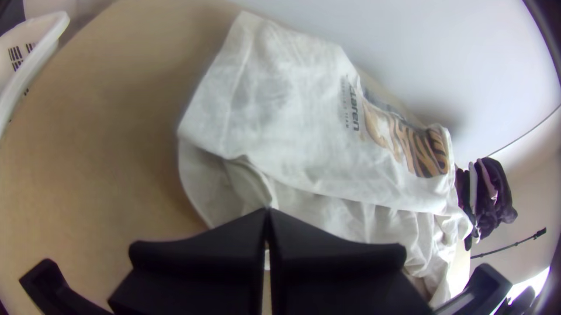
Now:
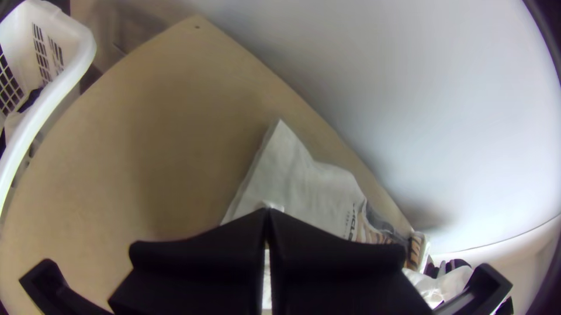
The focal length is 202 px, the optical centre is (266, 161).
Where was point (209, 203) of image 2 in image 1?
[174, 80]
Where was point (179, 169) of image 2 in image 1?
[143, 62]
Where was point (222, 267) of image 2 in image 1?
on the gripper
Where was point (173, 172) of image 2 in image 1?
[138, 65]
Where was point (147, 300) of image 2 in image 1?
on the gripper
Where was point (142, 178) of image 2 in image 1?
[109, 77]
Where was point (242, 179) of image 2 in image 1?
[206, 60]
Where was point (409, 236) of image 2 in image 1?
[425, 129]
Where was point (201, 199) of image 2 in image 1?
[166, 78]
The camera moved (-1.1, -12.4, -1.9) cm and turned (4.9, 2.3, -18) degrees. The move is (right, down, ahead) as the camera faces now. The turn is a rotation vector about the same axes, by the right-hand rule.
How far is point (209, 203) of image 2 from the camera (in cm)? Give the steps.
Same point in image 1: (174, 80)
Lens distortion: too large to triangulate
Depth ≈ 18.3 cm
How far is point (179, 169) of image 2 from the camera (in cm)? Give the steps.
Same point in image 1: (143, 62)
Lens distortion: too large to triangulate
Depth ≈ 17.6 cm
